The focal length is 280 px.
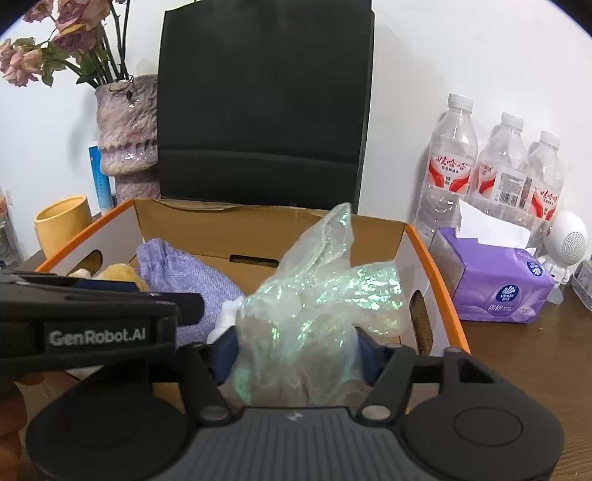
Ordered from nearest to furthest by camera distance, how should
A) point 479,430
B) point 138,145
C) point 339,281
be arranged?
point 479,430 → point 339,281 → point 138,145

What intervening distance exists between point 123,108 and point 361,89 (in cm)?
31.9

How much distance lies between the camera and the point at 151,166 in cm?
35.3

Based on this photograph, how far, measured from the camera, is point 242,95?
241 millimetres

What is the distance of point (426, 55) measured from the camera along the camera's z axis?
24.8cm

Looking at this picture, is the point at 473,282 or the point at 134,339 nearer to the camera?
the point at 134,339

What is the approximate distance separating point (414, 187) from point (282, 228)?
208 mm

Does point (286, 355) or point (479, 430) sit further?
point (286, 355)

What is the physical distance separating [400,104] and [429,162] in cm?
9.2

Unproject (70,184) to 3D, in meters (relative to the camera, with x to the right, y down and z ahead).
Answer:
(-0.657, -0.240, 0.571)

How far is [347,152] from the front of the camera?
0.243 m

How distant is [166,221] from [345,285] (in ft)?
0.849

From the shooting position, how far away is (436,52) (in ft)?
0.791

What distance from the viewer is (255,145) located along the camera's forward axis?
266 mm

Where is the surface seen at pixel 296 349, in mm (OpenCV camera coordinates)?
(0, 35, 114)

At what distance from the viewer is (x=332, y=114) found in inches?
8.97

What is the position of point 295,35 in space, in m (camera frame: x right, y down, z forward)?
(-0.001, -0.222, 0.194)

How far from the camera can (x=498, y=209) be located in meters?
0.276

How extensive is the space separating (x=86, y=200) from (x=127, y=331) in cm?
37.0

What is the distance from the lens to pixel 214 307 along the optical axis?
22.9cm

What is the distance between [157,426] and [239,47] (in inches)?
12.29

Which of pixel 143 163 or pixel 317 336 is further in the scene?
pixel 143 163

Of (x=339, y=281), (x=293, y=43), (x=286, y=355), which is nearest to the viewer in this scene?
(x=286, y=355)
